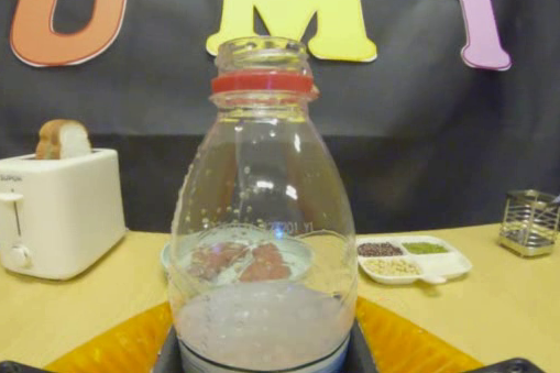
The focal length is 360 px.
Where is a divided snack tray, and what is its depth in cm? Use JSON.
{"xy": [425, 259], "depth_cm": 44.1}
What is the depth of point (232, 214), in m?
0.089
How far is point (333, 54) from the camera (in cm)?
66.7
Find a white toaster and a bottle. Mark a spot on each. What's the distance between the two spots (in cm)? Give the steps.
White toaster: at (54, 196), depth ≈ 35.6 cm
Bottle: at (264, 275), depth ≈ 8.7 cm
Difference across the image ≈ 23.5 cm
Depth difference = 35.6 - 8.7 = 26.9 cm
Total distance = sqrt(difference across the image^2 + depth difference^2) = sqrt(23.5^2 + 26.9^2) = 35.7 cm
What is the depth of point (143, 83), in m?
0.632
